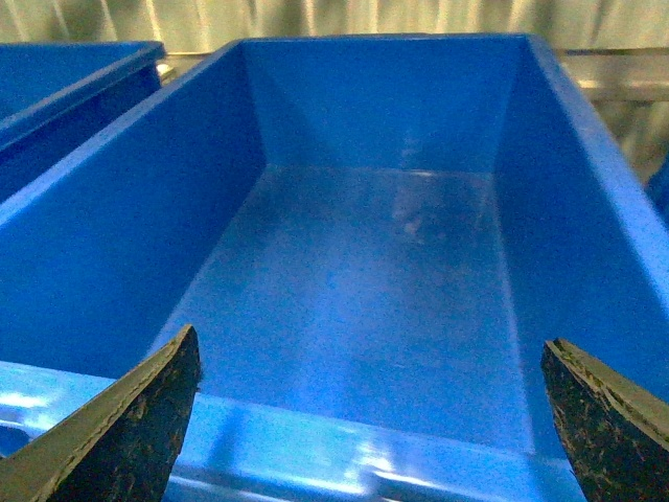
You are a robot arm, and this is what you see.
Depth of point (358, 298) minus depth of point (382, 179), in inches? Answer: -6.6
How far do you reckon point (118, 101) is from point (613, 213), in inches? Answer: 18.6
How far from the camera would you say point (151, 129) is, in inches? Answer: 13.1
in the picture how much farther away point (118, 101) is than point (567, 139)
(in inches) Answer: 6.8
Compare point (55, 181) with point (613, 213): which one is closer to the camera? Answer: point (613, 213)
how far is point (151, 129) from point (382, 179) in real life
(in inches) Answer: 12.2
